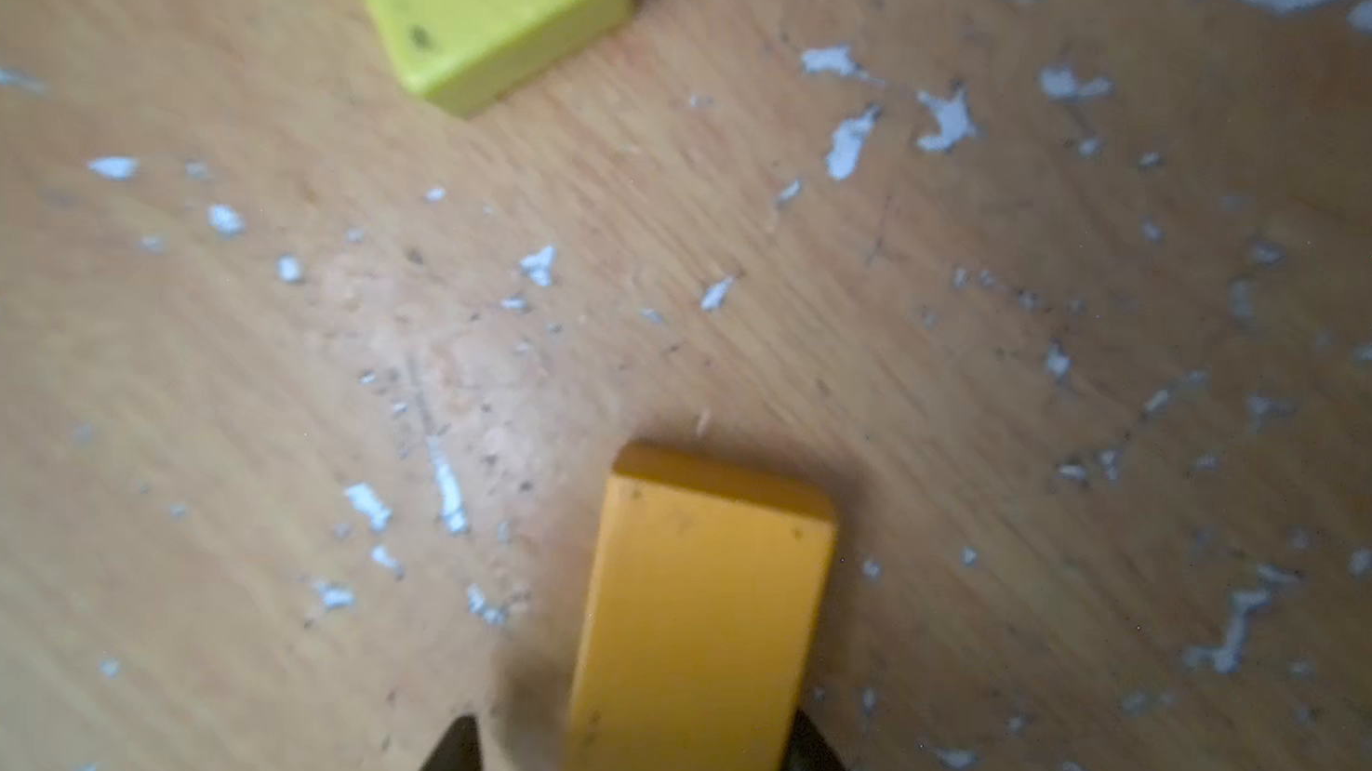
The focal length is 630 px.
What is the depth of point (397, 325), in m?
0.094
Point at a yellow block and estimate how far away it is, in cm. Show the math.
Location: (716, 538)
Opposite edges: (578, 667), (793, 717)
Size in the image = √((793 − 578)² + (717 − 667)²) = 221 px
Real size ≈ 2.8 cm
Distance = focal length × real size / size in the image = 630 × 2.8 / 221 = 8.0 cm
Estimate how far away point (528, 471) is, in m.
0.095
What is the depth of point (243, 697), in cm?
11.0
